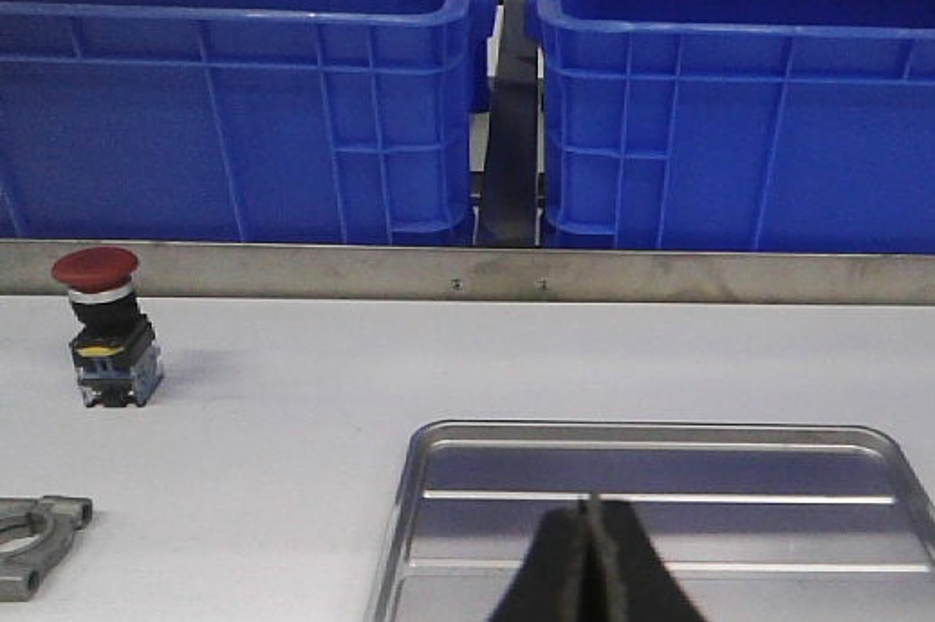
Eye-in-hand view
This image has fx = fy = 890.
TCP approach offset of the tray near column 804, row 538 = 232mm
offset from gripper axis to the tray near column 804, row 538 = Right: 95mm / down: 149mm
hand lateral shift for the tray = Right: 95mm
